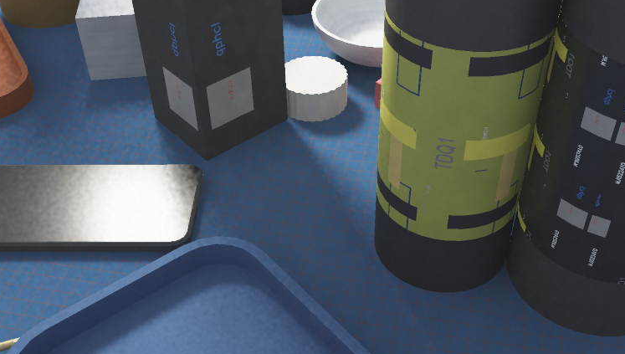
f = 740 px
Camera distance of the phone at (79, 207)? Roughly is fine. 444 millimetres.
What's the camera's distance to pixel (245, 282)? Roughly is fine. 403 millimetres.
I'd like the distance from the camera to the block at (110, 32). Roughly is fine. 540 millimetres.
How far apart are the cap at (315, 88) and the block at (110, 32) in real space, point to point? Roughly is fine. 160 millimetres.
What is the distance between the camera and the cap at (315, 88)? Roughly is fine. 509 millimetres.
